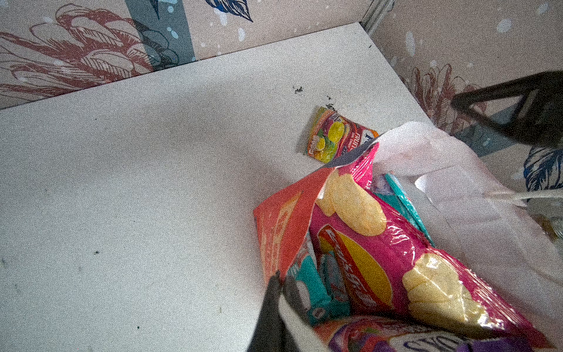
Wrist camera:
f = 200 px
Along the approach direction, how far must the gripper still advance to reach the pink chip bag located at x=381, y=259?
6.4 centimeters
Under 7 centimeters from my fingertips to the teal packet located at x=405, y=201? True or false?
false
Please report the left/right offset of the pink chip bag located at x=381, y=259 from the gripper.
right: 9.2 centimeters
